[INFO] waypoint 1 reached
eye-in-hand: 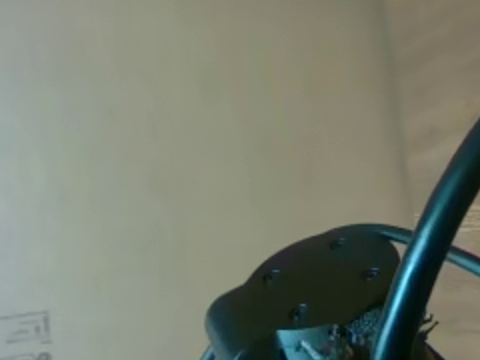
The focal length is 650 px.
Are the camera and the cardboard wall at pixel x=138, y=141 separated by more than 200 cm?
nope
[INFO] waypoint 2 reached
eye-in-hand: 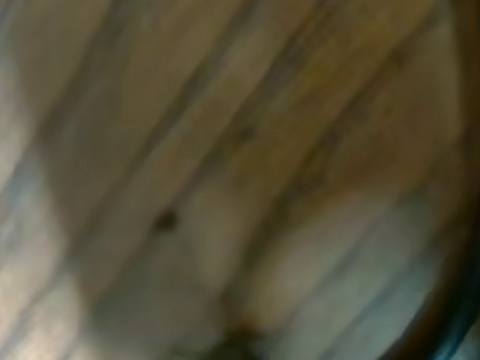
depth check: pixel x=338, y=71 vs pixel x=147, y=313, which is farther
pixel x=147, y=313
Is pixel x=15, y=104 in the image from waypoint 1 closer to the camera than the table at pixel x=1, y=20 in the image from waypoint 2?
nope
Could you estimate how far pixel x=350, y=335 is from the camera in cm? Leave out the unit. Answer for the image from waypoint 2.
9.5
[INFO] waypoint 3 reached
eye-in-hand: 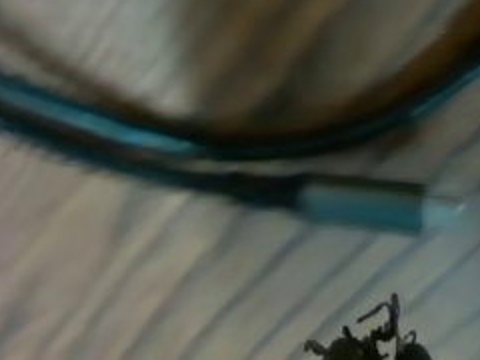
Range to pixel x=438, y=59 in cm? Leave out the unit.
10.9
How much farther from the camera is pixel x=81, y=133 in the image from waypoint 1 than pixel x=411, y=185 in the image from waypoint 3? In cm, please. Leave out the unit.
79.6
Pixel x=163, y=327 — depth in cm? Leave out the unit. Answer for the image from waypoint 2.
10.1
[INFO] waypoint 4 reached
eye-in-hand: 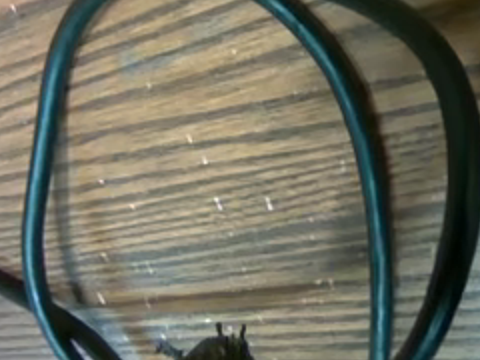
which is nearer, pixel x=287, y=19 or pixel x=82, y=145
pixel x=287, y=19
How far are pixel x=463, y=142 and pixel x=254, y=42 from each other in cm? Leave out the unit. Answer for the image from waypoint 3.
4.3
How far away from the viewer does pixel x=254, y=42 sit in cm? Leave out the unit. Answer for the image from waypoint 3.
11.6
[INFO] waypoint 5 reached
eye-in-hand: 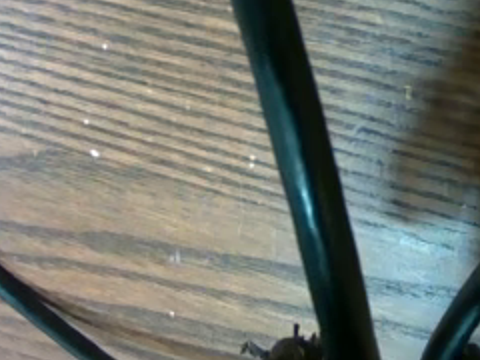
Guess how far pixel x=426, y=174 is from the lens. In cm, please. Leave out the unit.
10.1
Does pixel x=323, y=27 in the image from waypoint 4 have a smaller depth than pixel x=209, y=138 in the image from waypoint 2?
nope
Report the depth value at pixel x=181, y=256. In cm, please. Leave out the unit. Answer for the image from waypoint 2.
9.4
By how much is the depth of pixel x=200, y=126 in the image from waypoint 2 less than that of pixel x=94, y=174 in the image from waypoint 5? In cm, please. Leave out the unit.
5.9
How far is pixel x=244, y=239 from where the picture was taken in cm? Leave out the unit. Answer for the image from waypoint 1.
96.6
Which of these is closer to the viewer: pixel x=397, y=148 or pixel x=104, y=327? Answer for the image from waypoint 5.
pixel x=397, y=148
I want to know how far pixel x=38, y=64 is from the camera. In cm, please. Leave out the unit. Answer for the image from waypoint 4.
15.6
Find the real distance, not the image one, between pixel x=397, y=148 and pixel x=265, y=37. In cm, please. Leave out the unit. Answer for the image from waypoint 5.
4.0
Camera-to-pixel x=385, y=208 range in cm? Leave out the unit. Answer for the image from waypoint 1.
103.0
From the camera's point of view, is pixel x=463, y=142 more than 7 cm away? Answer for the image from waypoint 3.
yep
